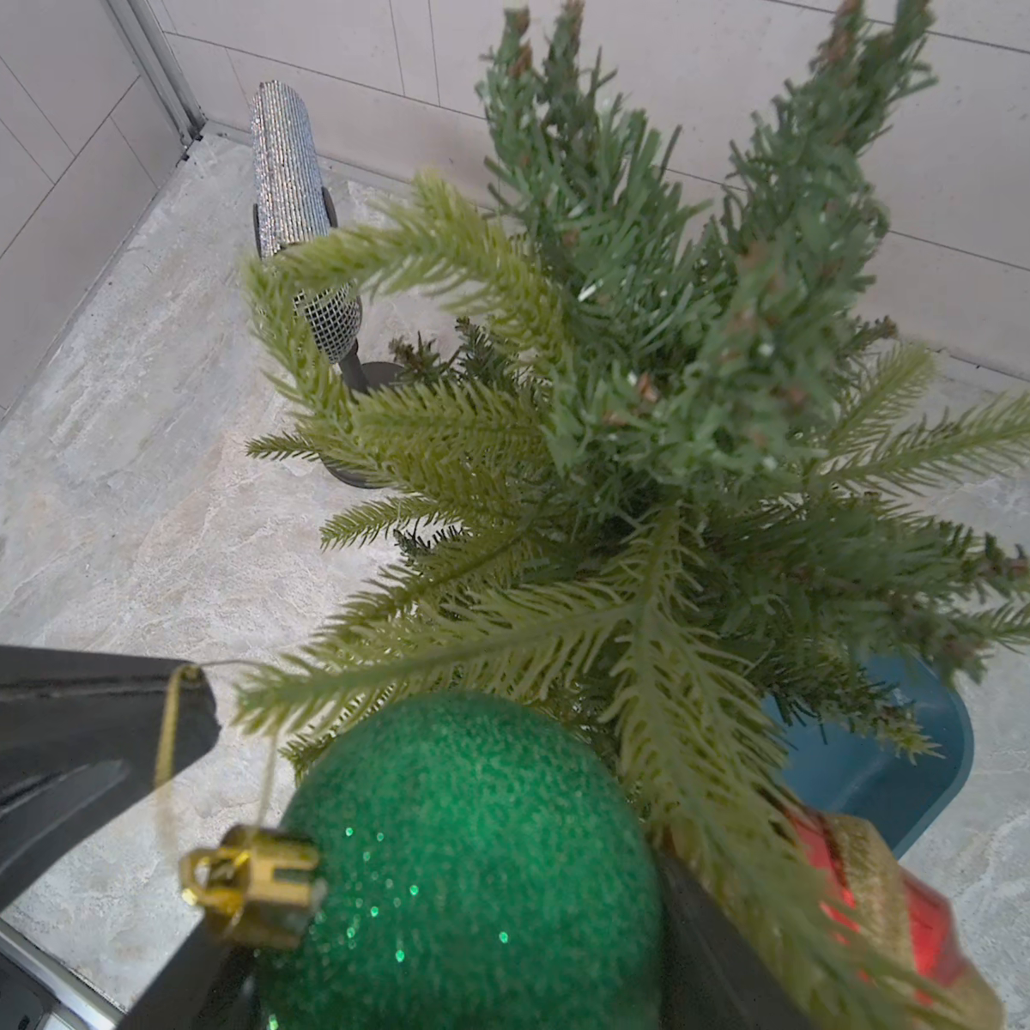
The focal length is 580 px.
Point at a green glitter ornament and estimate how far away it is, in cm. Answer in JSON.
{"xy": [488, 920], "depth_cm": 6.5}
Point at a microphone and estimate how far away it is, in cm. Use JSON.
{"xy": [293, 212], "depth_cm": 29.9}
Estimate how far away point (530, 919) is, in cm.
6.6
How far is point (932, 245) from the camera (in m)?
0.439
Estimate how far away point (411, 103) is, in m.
0.530
